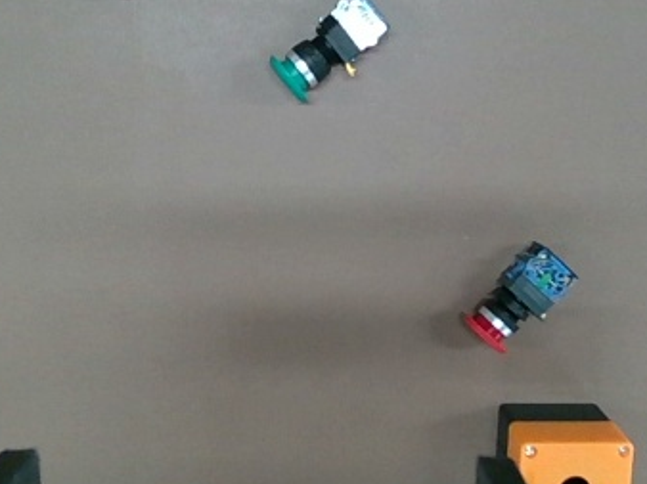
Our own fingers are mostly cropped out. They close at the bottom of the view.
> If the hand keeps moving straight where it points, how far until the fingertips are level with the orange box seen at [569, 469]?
Still 320 mm.
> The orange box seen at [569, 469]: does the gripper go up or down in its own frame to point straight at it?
The gripper should go down.
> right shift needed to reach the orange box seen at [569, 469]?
Yes
